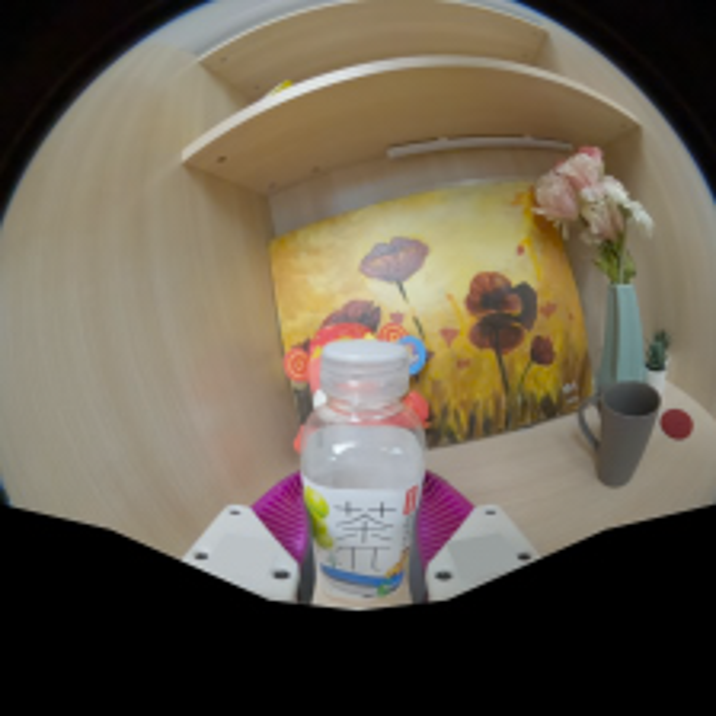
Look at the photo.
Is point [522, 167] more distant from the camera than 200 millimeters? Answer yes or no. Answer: yes
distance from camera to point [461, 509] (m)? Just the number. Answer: 0.099
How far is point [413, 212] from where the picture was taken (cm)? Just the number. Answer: 39.5
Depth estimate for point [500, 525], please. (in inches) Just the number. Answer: 3.1
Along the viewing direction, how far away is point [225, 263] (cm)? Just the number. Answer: 33.5
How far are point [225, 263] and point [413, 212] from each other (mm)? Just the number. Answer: 293
